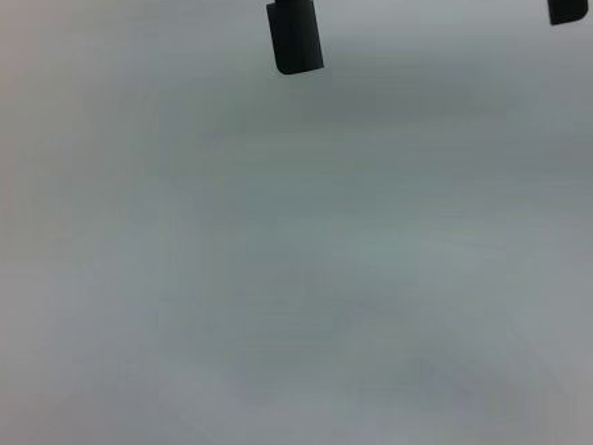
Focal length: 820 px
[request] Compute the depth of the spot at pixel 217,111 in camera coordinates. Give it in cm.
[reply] 30.1
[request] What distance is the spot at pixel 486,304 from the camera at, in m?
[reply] 0.271
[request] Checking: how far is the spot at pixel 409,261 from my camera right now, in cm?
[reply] 27.7
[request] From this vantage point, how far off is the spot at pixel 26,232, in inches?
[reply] 10.8
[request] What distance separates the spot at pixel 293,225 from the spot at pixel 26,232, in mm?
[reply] 91
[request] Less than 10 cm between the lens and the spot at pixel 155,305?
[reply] No.
